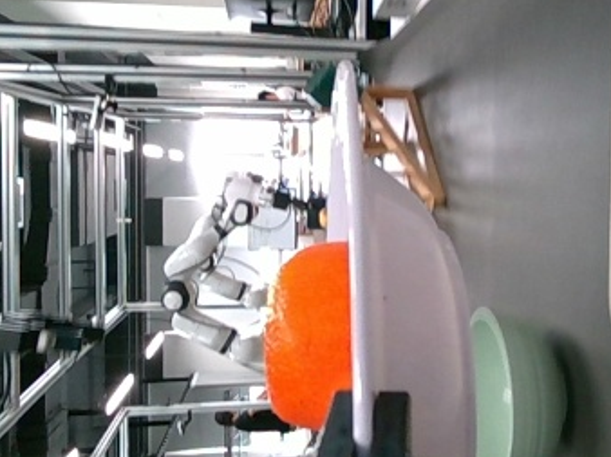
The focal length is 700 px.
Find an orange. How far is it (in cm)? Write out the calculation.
Pixel: (308, 327)
Endpoints: (307, 248), (307, 427)
Span in pixels = 427 - 248 = 179 px
True span ~ 6.0 cm
Distance = focal length * true span / span in pixels = 700 * 6.0 / 179 = 23.5 cm
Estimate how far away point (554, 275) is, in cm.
56.6
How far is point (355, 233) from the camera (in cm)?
16.8
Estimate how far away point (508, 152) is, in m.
0.679
